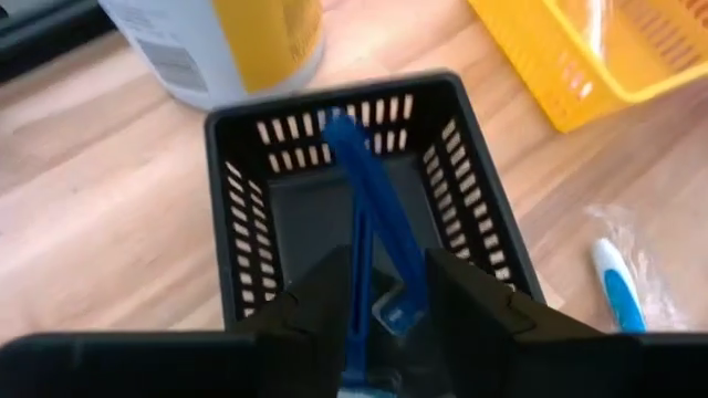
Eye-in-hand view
the black tray at x=476, y=199 horizontal side vs hand ... right
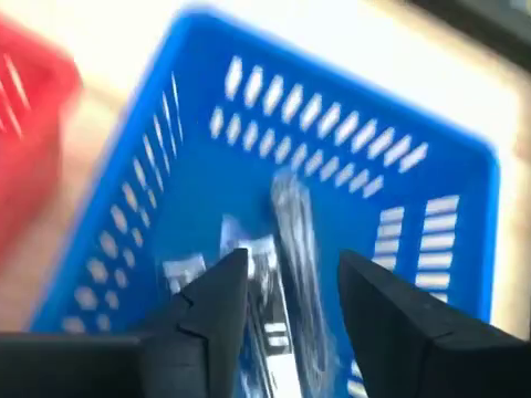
the blue tray at x=357, y=145 horizontal side vs hand ... right
